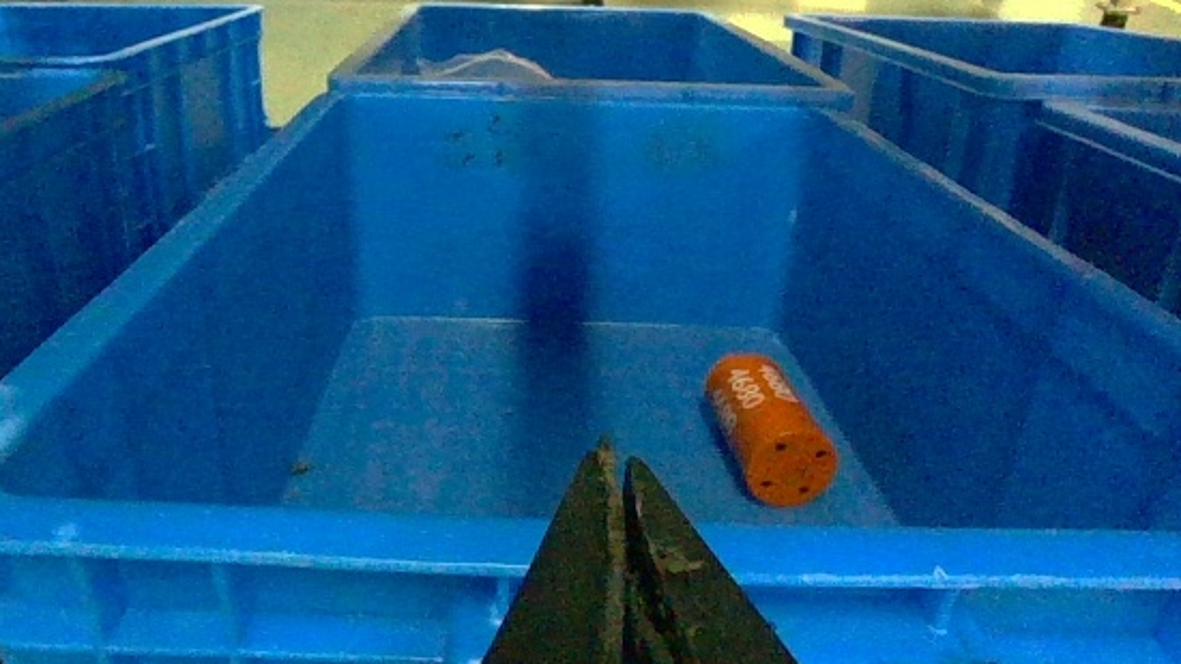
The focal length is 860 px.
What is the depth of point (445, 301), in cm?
59.4
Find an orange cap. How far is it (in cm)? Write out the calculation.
Position in the image: (769, 426)
Opposite edges: (716, 364), (812, 499)
Apparent span = sqrt((812 - 716)^2 + (499 - 364)^2) = 166 px
Physical span ≈ 8.1 cm
Depth = focal length * physical span / apparent span = 860 * 8.1 / 166 = 42.0 cm
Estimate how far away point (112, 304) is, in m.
0.249
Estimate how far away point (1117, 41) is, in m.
0.926
